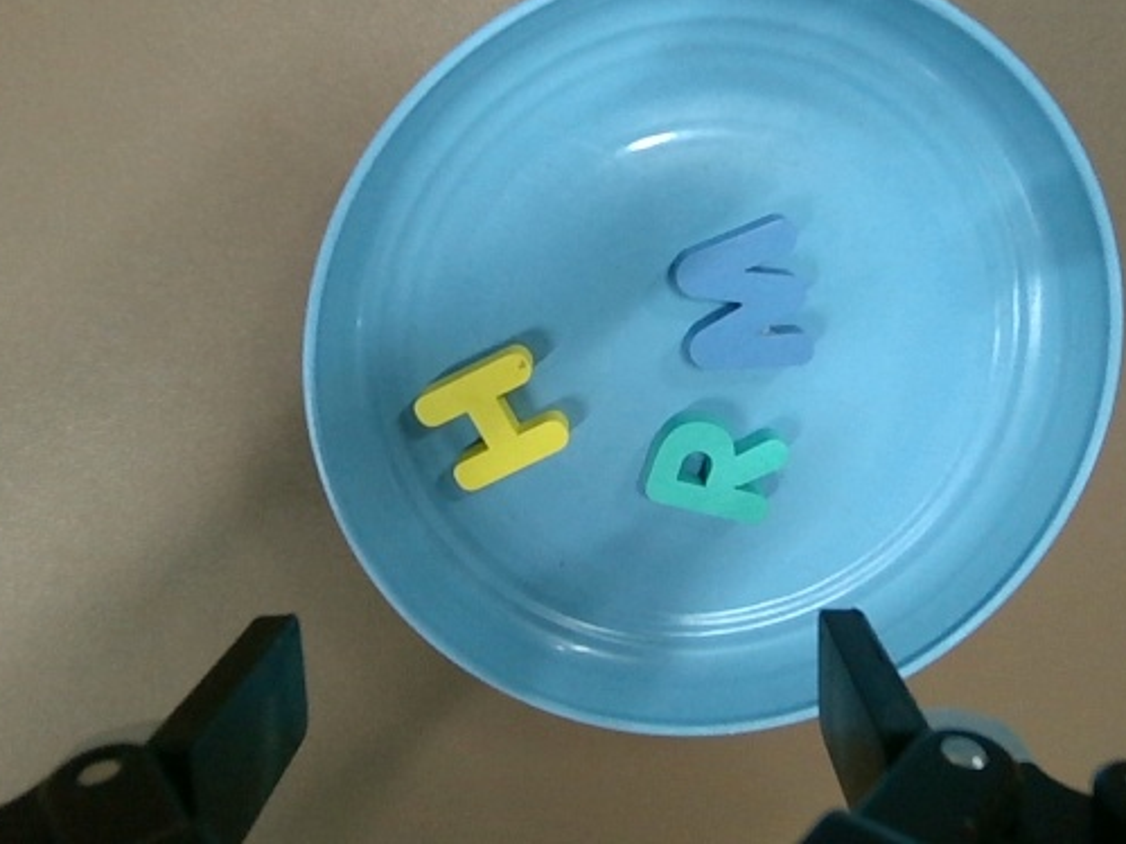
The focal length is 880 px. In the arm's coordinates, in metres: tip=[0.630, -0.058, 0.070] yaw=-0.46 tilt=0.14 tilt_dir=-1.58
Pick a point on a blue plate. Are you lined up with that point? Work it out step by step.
Blue plate: at (678, 98)
Spot straight below the gripper: (561, 469)
Gap right in the picture ≈ 0.030 m
Gap up in the picture ≈ 0.095 m
Picture right, in the arm's axes = (cos(yaw), sin(yaw)) = (cos(-0.46), sin(-0.46)) = (0.896, -0.444)
Picture up, in the arm's axes = (-sin(yaw), cos(yaw)) = (0.444, 0.896)
Move = gap right × picture right + gap up × picture up = 0.030 × (0.896, -0.444) + 0.095 × (0.444, 0.896) = (0.069, 0.072) m
Goal = tip + move = (0.630, -0.058) + (0.069, 0.072) = (0.699, 0.014) m
Length of the move = √(0.069² + 0.072²) = 0.100 m
Lined up (within 0.02 m)? 0.100 ≥ 0.02, so no
